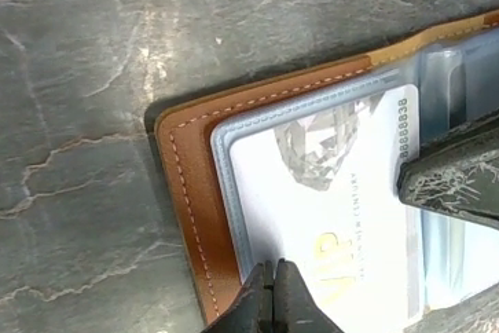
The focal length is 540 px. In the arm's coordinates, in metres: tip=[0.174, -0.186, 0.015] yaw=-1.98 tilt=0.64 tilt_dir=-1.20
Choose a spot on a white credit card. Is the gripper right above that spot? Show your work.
White credit card: at (331, 215)
Going straight down, the gripper lands at: (256, 261)
Offset right in the picture ≈ 0.020 m
Offset up in the picture ≈ 0.013 m
Picture right, in the arm's axes = (cos(yaw), sin(yaw)) = (cos(-1.98), sin(-1.98)) = (-0.398, -0.917)
Picture up, in the arm's axes = (-sin(yaw), cos(yaw)) = (0.917, -0.398)
Move = offset right × picture right + offset up × picture up = 0.020 × (-0.398, -0.917) + 0.013 × (0.917, -0.398) = (0.004, -0.024) m
Goal = tip + move = (0.174, -0.186) + (0.004, -0.024) = (0.178, -0.210) m
Distance to move = √(0.004² + (-0.024)²) = 0.024 m
Lined up (within 0.02 m)? 0.024 ≥ 0.02, so no
